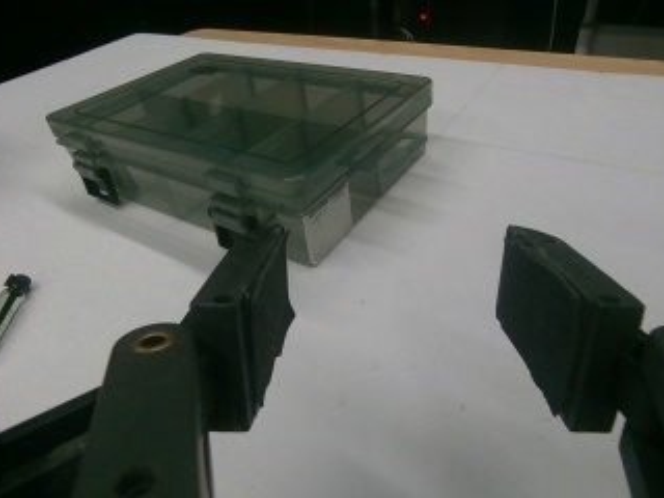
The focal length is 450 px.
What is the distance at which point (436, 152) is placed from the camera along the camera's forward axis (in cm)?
28.8

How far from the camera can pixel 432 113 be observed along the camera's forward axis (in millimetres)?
333

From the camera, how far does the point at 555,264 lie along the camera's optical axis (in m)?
0.080

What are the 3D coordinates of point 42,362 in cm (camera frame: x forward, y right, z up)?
(19.4, -12.1, -4.7)

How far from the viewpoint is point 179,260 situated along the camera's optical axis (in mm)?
236

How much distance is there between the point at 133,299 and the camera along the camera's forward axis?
0.713 feet

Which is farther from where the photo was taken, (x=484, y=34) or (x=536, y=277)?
(x=484, y=34)

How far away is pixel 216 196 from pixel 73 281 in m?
0.089

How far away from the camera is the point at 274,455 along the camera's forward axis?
0.490 feet

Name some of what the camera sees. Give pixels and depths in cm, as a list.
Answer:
- box [239,133]: 28.0 cm

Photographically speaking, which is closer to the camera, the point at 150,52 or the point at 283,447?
the point at 283,447

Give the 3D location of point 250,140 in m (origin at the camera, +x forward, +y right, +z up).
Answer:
(0.283, -0.050, 0.068)

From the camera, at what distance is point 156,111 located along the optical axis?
0.308 meters

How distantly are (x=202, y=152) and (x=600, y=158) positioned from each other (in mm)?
227

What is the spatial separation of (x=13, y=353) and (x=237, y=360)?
0.177 metres

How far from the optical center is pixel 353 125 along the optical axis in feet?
0.724

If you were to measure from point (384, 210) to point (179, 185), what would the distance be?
0.108 m

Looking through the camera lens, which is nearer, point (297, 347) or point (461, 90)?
point (297, 347)
